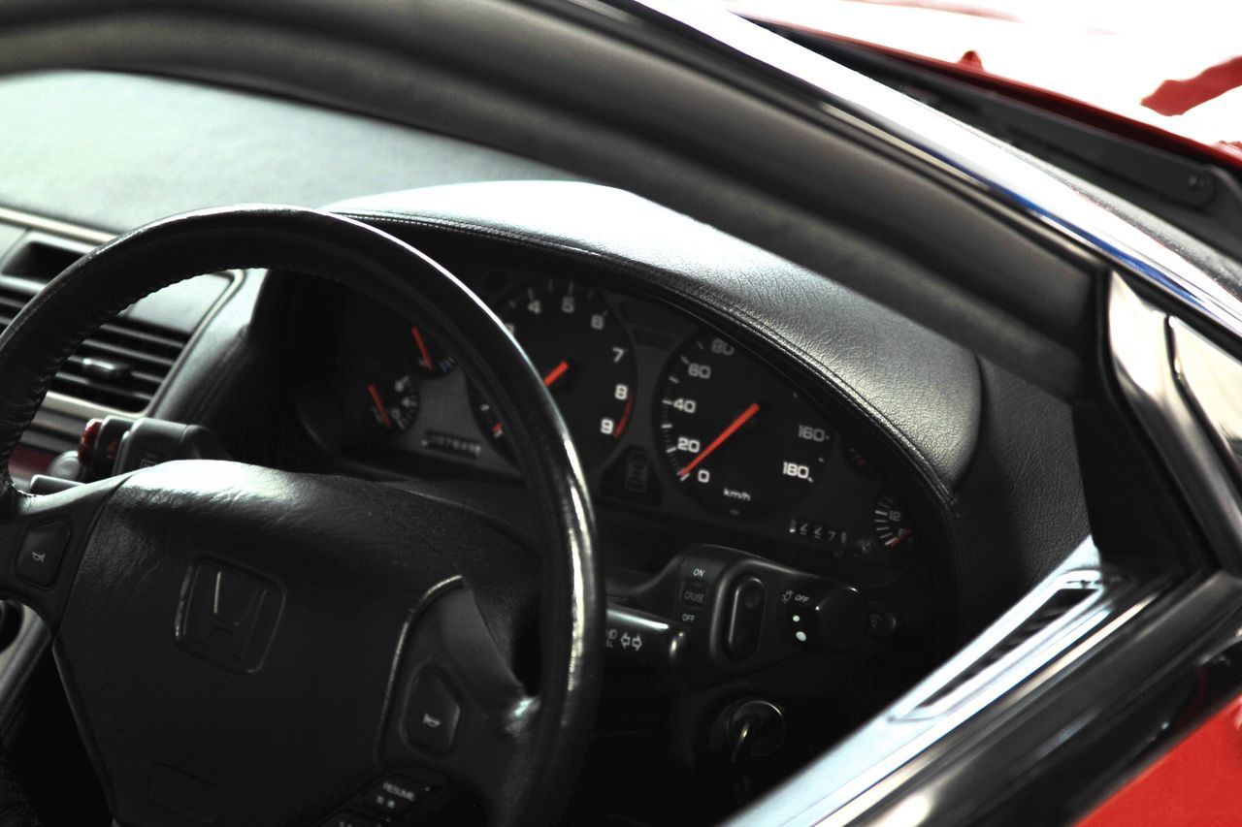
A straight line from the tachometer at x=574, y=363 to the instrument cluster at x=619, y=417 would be 4 cm long.
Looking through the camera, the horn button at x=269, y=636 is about 88 cm away.
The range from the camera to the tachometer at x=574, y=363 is 123 cm.
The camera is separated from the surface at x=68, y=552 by 91 cm.
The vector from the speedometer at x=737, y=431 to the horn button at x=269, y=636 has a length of 37 cm.
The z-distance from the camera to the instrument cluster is 122 cm.
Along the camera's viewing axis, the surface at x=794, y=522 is 115 cm out.
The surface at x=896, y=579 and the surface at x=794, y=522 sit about 7 cm from each other.
